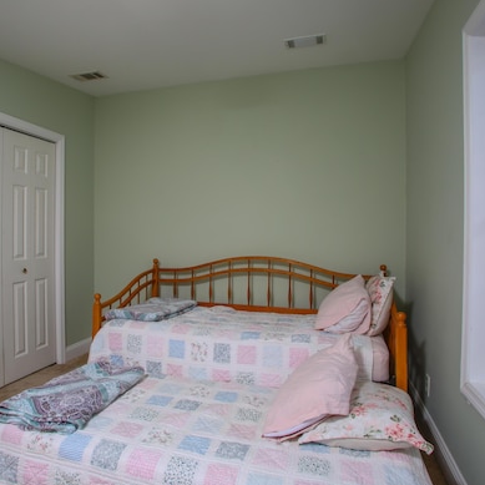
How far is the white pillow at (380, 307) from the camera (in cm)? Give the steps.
Edge pixels: (381, 271), (373, 336)
Real span ≈ 38.6 cm
Apparent span = √((381 - 373)² + (336 - 271)²) = 65 px
Focal length ≈ 380 px
Depth = focal length × real span / apparent span = 380 × 38.6 / 65 = 225.7 cm
